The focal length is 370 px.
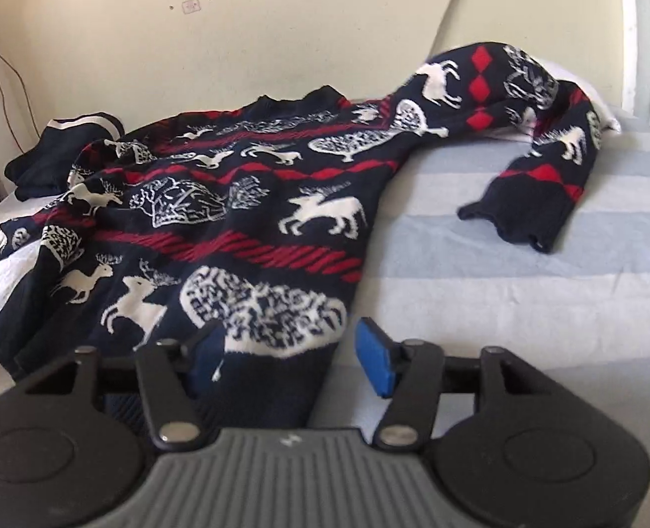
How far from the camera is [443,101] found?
0.30 meters

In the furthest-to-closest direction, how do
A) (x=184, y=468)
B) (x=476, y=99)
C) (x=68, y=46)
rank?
(x=68, y=46) → (x=476, y=99) → (x=184, y=468)

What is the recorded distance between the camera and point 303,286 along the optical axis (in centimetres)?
19.1

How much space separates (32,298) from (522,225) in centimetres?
33.4

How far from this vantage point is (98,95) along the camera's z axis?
2.022ft

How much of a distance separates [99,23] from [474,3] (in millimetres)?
675

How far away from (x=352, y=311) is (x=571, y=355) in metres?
0.12

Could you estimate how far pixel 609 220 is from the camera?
0.21 meters

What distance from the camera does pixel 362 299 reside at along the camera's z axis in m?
0.20

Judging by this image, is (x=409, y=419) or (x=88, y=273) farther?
(x=88, y=273)

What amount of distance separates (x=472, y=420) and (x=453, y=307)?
0.13m

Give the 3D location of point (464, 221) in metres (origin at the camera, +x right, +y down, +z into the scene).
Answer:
(0.095, -0.028, 0.239)

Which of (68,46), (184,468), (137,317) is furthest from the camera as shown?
(68,46)

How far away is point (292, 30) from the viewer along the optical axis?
1.630 feet

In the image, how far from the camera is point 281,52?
1.724 ft

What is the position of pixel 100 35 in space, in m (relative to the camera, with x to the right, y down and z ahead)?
(-0.433, -0.450, 0.524)

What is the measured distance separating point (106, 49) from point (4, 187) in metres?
0.41

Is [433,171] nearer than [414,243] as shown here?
No

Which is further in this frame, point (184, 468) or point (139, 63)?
point (139, 63)

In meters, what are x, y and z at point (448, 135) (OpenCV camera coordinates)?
(0.112, -0.114, 0.305)

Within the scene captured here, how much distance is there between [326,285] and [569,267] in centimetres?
14.6

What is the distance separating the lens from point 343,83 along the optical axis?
1.804 feet

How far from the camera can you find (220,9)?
0.48 m
